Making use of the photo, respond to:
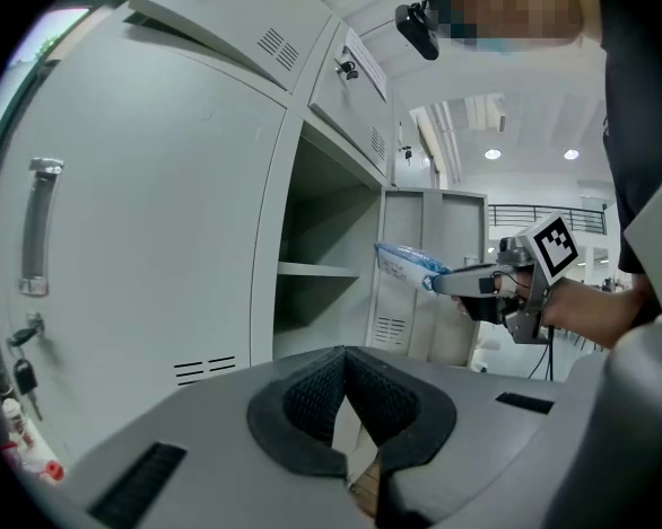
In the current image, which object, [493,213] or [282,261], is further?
[493,213]

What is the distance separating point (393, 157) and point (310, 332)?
58.4cm

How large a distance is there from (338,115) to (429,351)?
0.524m

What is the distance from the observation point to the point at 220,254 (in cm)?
15.8

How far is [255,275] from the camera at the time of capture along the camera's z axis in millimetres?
187

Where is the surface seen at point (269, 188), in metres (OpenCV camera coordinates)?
(-0.074, -0.090, 0.189)

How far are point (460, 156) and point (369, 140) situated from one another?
228.72 inches

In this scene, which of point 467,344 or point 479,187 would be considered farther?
point 479,187

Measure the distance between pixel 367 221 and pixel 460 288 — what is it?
296mm

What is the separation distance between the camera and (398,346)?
0.369 m

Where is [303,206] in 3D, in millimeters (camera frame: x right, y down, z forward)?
(-106, -218, 629)

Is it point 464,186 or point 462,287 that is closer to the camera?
point 462,287

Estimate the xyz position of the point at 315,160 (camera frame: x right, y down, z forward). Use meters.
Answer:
(-0.034, -0.215, 0.324)

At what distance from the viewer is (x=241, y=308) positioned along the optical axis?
176mm

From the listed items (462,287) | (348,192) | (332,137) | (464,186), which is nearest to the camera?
(462,287)

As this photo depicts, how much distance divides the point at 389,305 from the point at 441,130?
523.6cm

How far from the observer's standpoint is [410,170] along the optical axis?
46.8cm

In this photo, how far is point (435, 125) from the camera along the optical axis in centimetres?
307.5

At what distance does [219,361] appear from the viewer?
0.156 meters

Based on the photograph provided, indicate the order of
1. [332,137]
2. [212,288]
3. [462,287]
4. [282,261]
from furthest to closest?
[282,261], [332,137], [462,287], [212,288]

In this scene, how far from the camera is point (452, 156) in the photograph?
3884 millimetres

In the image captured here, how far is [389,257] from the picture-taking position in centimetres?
23.9

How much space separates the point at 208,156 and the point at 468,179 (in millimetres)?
6947
